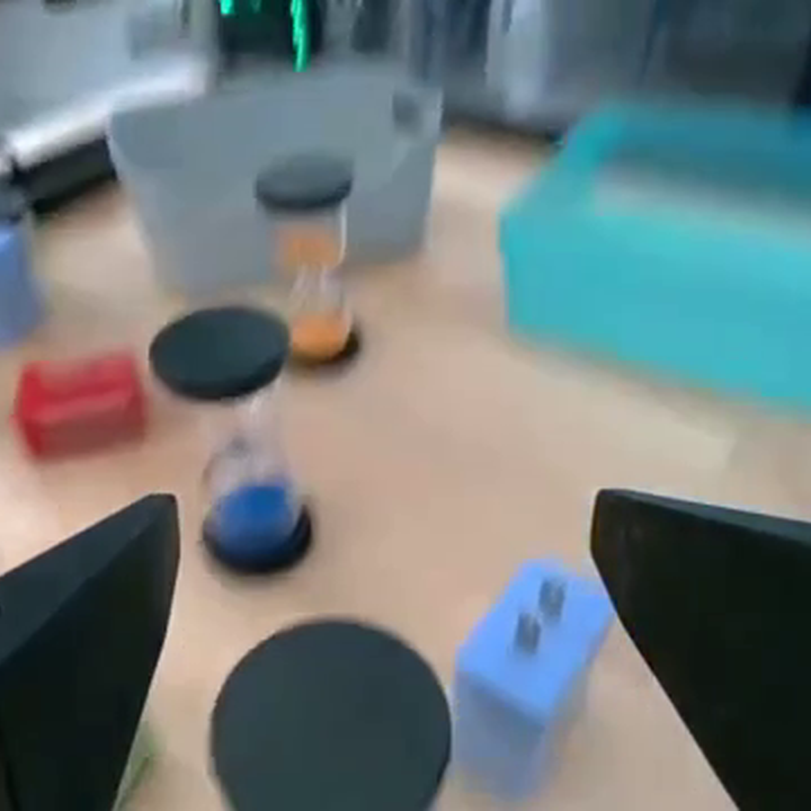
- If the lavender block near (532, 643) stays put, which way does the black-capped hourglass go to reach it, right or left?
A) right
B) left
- A)
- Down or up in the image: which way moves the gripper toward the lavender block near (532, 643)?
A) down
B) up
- A)
